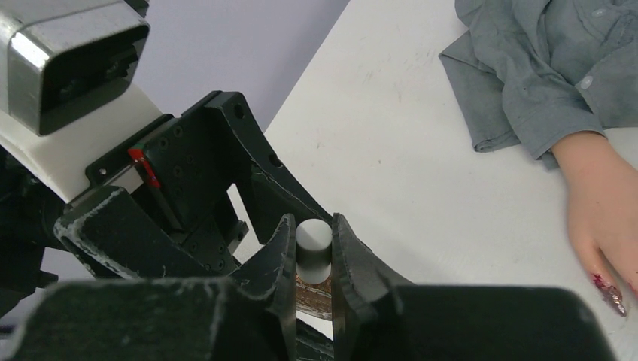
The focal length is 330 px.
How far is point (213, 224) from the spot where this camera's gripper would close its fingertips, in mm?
63

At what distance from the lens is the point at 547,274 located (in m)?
0.338

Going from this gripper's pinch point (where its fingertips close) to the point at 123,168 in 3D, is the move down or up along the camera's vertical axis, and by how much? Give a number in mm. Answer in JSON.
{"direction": "up", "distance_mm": 24}

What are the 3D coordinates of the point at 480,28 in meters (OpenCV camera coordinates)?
(0.219, -0.211, 0.438)

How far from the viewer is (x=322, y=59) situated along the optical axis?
68.5 centimetres

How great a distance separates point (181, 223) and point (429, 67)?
49.0 cm

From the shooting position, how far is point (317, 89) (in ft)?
2.151

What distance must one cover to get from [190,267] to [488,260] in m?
0.353

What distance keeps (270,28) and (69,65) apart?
63.0cm

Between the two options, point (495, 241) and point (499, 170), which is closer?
point (495, 241)

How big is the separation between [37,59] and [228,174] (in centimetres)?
9.8

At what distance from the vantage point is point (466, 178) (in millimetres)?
423

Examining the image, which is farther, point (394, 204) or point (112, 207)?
point (394, 204)

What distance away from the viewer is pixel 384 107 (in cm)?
54.2

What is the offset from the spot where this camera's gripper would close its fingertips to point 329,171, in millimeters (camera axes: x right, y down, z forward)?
(18, -38, 405)

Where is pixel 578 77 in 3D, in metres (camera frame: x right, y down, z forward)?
(0.274, -0.111, 0.340)

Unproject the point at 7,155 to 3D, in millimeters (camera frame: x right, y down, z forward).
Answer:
(-140, -12, 144)

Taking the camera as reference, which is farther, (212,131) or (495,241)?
(495,241)

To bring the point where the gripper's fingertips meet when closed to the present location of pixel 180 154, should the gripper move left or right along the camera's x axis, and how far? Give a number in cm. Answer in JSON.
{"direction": "left", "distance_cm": 6.3}

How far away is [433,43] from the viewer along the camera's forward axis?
538 mm

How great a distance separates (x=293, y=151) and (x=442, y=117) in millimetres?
277

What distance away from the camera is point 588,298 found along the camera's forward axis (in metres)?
0.314

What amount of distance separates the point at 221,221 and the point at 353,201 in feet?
1.066

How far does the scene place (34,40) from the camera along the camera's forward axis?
0.092 m

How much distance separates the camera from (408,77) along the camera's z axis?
21.20 inches

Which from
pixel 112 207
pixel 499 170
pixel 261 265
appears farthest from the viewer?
pixel 499 170

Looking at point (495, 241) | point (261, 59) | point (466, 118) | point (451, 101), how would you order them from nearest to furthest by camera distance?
point (495, 241) < point (466, 118) < point (451, 101) < point (261, 59)
